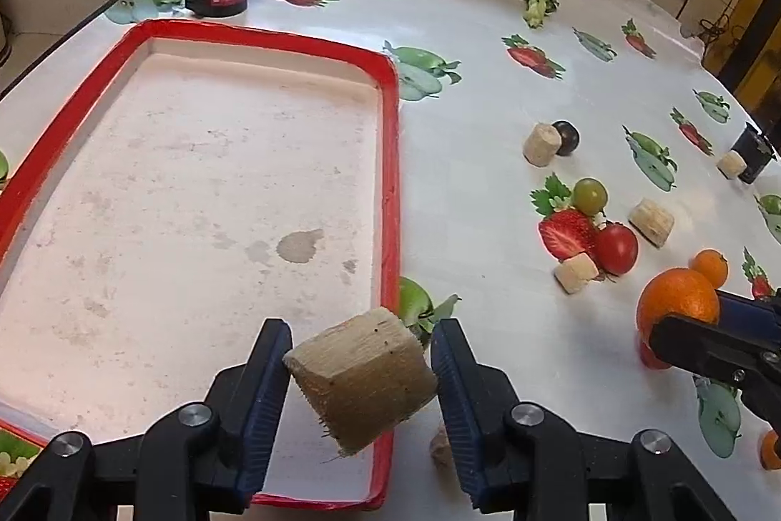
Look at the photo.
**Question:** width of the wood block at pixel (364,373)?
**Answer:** It measures about 3.1 centimetres.

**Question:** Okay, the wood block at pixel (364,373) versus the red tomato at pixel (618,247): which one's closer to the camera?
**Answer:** The wood block is nearer the lens.

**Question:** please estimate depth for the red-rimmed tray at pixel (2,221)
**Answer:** It's about 17.3 centimetres away.

